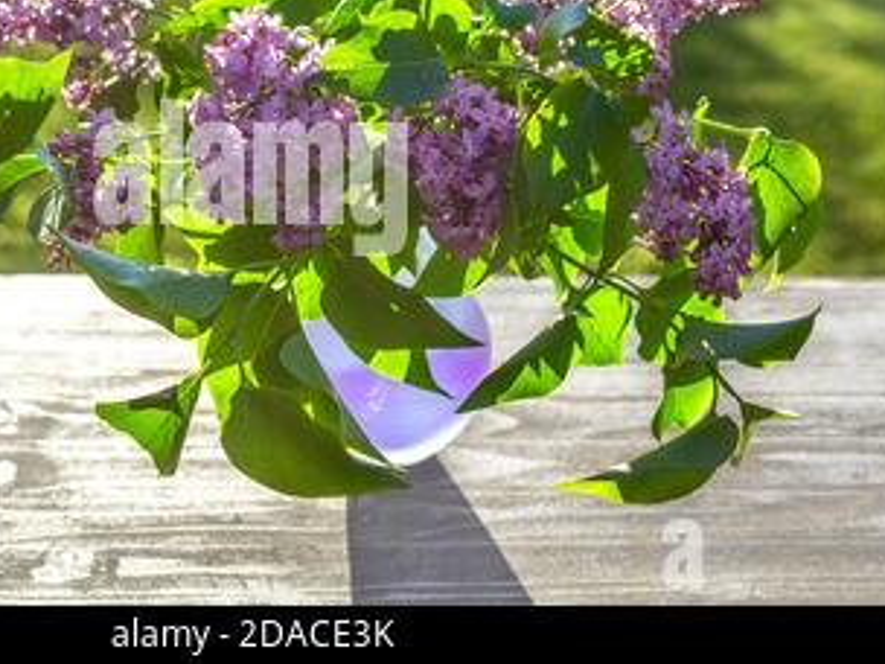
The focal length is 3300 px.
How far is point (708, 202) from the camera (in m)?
1.404
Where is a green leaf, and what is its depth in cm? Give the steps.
Pixel: (289, 444)
Opposite edges: (208, 385), (400, 487)
Size in the image = √((400 - 208)² + (487 - 385)²) = 217 px
True size ≈ 9.4 cm
Depth = focal length · true size / size in the image = 3300 · 9.4 / 217 = 142.9 cm
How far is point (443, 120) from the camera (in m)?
1.432
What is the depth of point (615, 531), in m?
1.685
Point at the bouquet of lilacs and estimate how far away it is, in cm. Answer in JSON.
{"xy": [388, 161], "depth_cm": 139.9}
